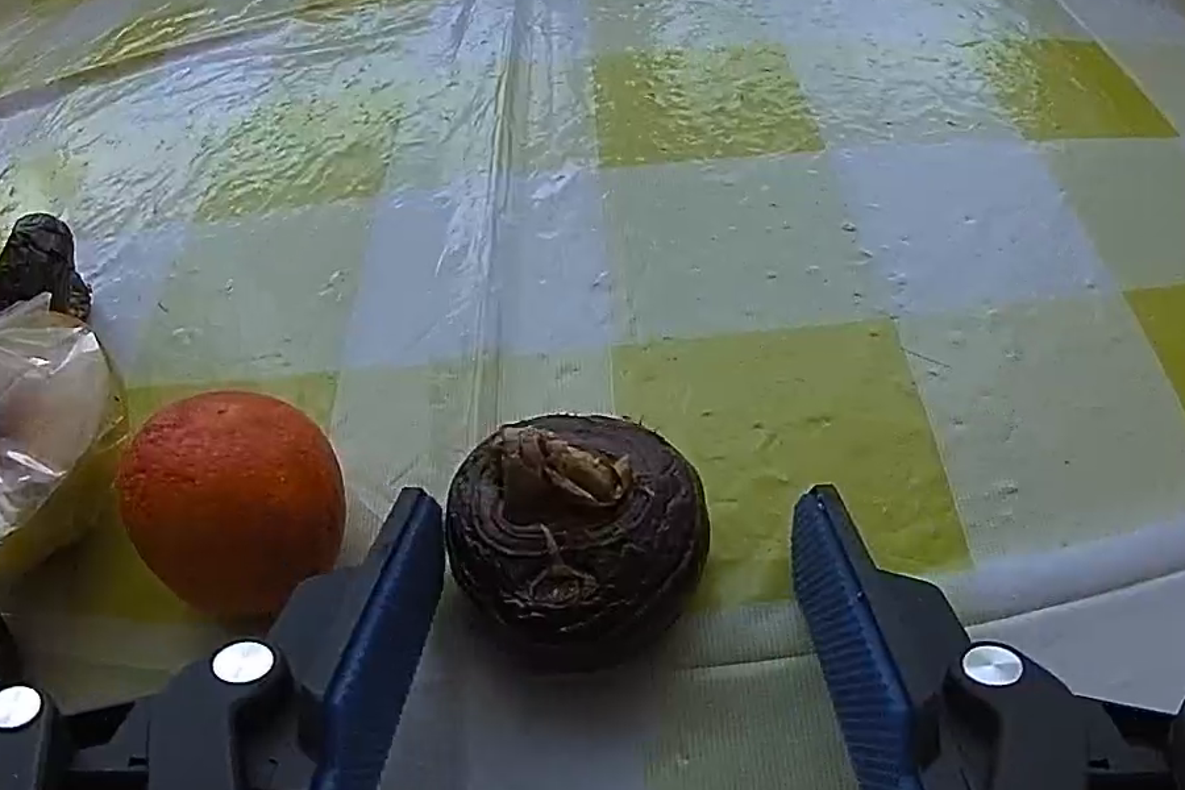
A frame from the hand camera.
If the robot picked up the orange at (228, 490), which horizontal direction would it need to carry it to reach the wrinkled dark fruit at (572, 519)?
right
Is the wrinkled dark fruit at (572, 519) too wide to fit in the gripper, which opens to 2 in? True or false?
false
